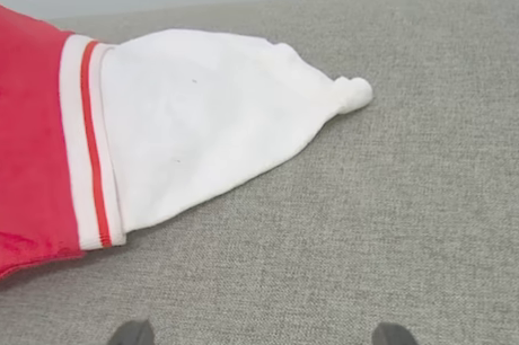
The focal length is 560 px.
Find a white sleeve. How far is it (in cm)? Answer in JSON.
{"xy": [218, 103], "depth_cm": 25.0}
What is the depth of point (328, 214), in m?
0.211
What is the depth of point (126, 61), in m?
0.261
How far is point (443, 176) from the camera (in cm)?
21.3
